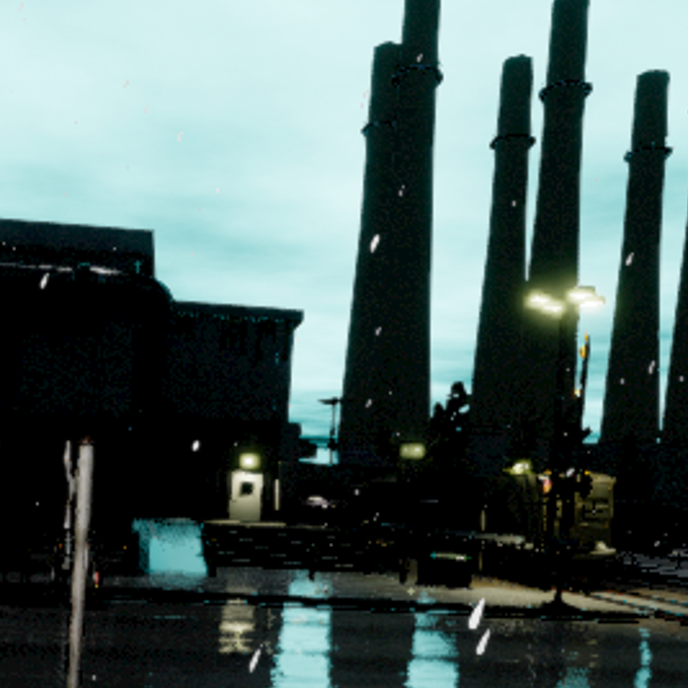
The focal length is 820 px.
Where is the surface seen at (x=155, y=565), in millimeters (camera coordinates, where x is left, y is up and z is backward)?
(6364, -7580, -26511)

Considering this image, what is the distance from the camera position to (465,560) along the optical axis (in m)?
27.2

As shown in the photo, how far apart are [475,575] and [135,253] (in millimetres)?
18924

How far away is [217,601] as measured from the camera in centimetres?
2059

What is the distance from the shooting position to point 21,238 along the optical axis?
82.3 feet

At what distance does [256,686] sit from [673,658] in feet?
33.3

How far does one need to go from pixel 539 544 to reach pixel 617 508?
19.5m

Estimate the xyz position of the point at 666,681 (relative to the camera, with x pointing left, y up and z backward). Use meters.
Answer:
(-5.65, -6.08, -14.72)

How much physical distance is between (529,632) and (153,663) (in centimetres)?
1056

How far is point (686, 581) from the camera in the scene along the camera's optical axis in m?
41.6

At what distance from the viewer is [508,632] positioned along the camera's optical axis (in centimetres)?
1942

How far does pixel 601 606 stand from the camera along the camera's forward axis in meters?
24.5

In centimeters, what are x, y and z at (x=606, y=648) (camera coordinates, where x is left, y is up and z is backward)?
(-569, -678, -1816)

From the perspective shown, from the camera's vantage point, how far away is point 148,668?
12.1m

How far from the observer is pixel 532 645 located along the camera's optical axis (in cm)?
1769

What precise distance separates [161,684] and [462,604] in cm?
1293

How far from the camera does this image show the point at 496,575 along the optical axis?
3345 centimetres
